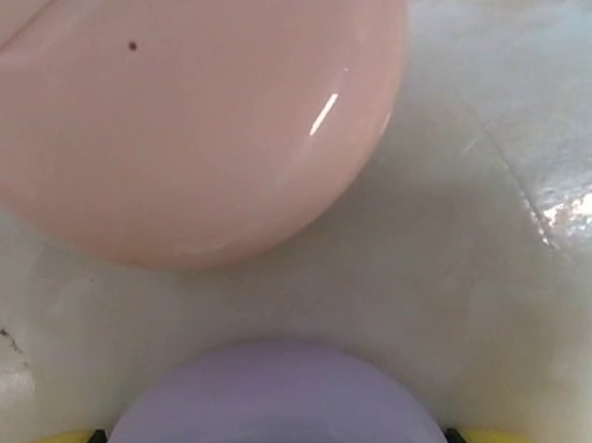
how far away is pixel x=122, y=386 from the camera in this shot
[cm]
About 9.0 cm.
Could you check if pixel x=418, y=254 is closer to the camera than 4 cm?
no
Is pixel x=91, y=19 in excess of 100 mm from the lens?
no
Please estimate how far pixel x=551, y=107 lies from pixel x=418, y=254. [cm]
Somewhere around 2.4 cm.
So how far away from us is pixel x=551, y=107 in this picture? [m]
Approximately 0.076 m.
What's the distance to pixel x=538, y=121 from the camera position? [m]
Estimated at 0.076 m.
